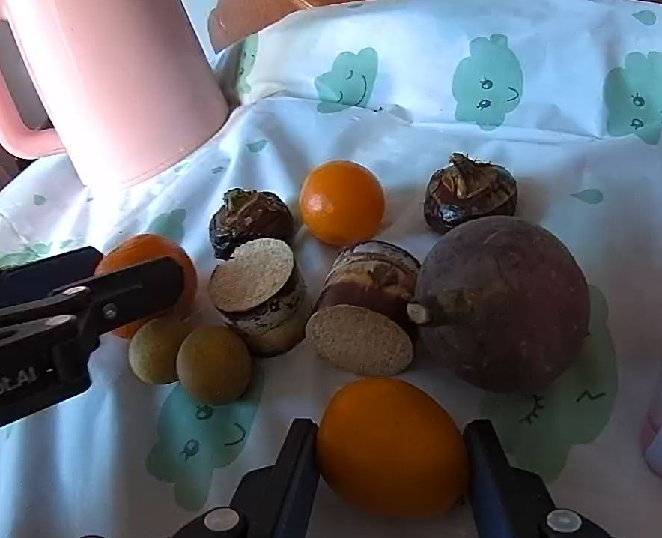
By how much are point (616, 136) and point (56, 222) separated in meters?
0.397

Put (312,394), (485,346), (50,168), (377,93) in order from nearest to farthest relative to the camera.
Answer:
(485,346), (312,394), (377,93), (50,168)

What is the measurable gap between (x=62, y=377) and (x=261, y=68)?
1.000ft

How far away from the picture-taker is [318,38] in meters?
0.308

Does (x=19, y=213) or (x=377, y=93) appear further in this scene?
(x=19, y=213)

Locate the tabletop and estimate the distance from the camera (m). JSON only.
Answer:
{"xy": [533, 98], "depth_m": 0.233}

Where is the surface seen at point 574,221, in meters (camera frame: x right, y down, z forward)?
(0.097, -0.021, 0.165)

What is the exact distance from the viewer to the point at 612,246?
15.2cm

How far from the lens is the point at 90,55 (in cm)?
26.6

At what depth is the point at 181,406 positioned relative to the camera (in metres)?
0.159

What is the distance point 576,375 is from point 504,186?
0.271 ft

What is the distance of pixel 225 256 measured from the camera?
20.1 cm

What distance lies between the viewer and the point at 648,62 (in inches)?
7.60

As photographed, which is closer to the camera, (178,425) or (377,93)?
(178,425)

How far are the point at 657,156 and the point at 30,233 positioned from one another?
0.434m

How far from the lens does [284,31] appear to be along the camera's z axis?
327 millimetres

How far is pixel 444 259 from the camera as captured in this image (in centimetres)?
11.7

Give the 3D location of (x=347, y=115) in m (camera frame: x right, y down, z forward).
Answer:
(0.009, -0.096, 0.276)

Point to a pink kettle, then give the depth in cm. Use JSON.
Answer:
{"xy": [106, 46], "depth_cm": 26.7}
